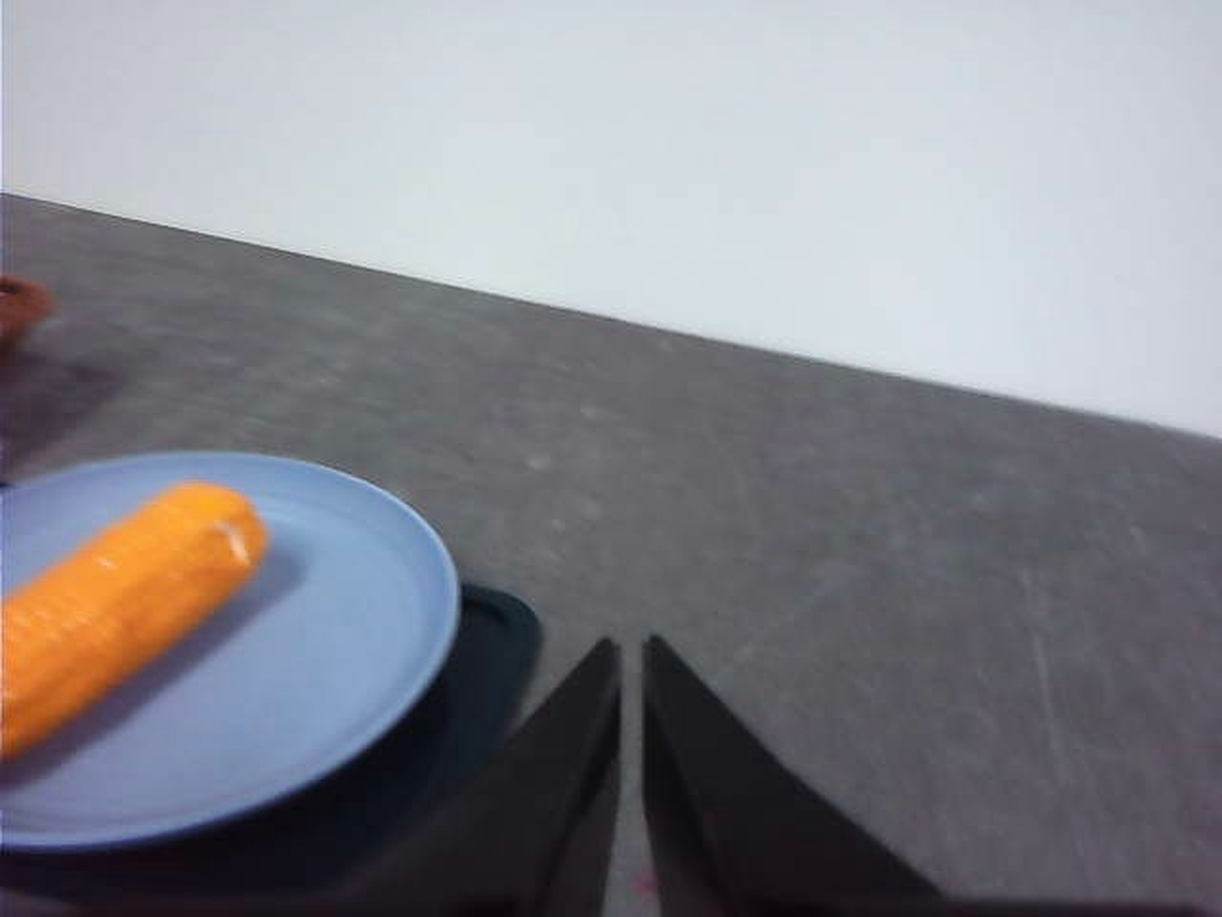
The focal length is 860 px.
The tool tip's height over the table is 16 centimeters.
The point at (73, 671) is 4 centimeters above the table.
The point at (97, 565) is 5 centimeters above the table.
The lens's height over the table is 24 centimeters.
